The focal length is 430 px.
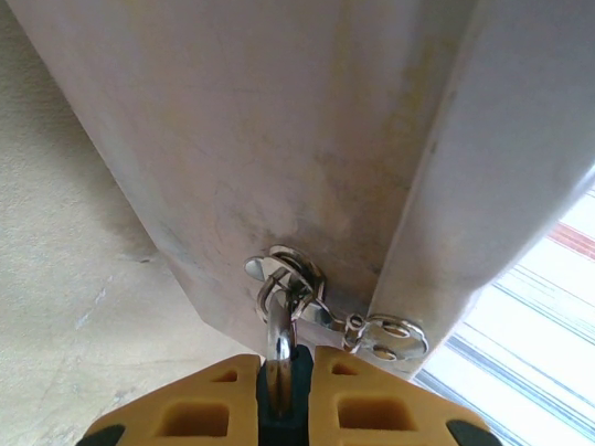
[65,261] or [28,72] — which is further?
[65,261]

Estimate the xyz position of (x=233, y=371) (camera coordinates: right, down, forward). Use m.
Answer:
(-0.012, 0.028, 0.082)

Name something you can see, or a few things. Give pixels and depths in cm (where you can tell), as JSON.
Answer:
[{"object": "small flat silvery key", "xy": [389, 337], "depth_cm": 9.1}, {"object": "small silvery wire ring", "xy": [284, 269]}, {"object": "white striped wall panel", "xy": [563, 361], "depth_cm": 64.4}, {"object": "small dark-teal-bodied padlock", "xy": [297, 427], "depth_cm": 6.9}, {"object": "beige mottled tabletop", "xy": [6, 284], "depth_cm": 12.9}]

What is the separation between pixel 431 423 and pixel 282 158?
45mm

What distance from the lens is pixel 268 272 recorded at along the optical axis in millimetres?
92

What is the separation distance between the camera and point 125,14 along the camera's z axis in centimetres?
5.9

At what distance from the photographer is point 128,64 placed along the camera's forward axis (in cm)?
6.7

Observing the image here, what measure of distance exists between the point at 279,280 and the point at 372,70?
0.173ft

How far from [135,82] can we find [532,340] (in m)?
0.726

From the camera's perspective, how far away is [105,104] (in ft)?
0.267

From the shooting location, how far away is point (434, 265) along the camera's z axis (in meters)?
0.066

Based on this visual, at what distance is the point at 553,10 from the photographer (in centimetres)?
3.5

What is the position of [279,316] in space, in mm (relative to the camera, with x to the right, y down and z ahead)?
(-3, 18, 83)

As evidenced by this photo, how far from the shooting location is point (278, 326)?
8.2 centimetres

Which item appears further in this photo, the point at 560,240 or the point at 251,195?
the point at 560,240

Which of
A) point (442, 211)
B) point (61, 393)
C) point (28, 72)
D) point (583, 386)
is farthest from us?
point (583, 386)

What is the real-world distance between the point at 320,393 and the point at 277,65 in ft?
0.171

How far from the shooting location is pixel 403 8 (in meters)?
0.040
